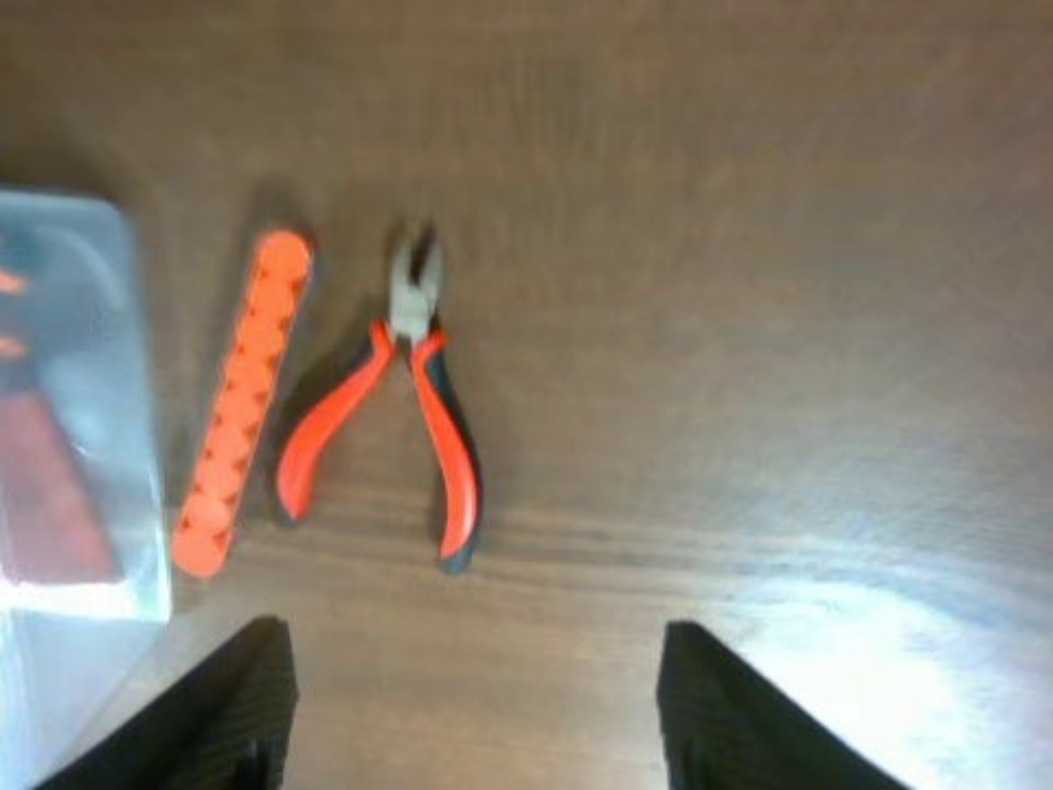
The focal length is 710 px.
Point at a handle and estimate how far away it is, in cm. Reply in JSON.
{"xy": [453, 439], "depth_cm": 23.3}
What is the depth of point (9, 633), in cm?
30.2
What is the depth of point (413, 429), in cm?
24.5
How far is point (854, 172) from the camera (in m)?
0.200
